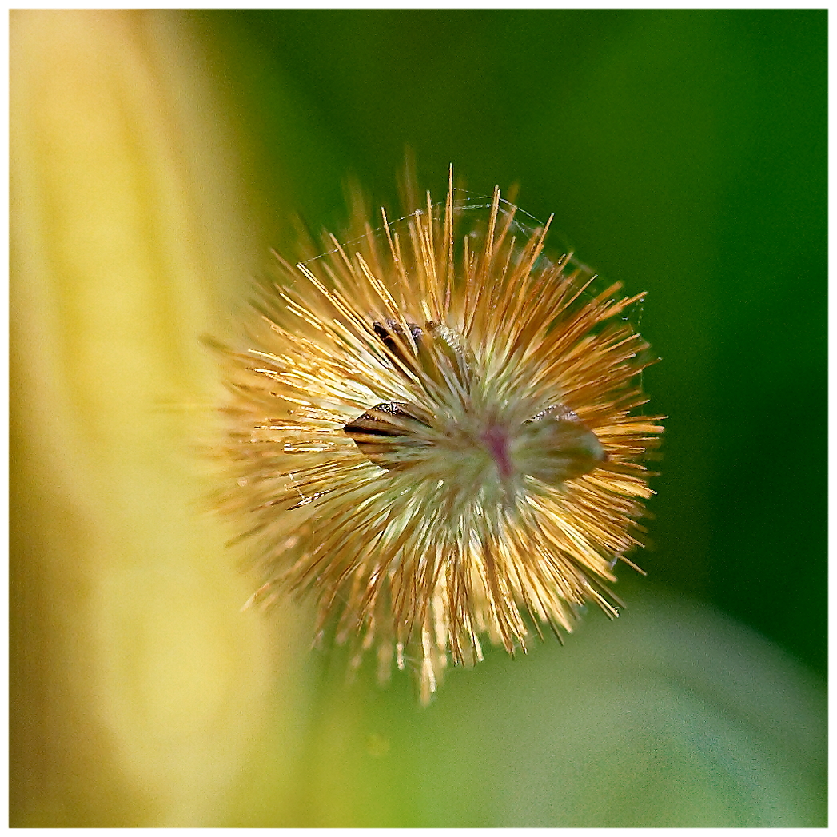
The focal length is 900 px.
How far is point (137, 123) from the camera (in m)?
0.036
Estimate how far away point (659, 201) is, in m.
0.037
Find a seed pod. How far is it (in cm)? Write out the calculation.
Location: (442, 434)
Opposite edges: (421, 694), (463, 196)
Apparent size = √((463 − 421)² + (694 − 196)²) = 500 px
Physical size ≈ 1.7 cm
Distance from the camera = focal length × physical size ÷ apparent size = 900 × 1.7 ÷ 500 = 3.1 cm
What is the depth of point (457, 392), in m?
0.030
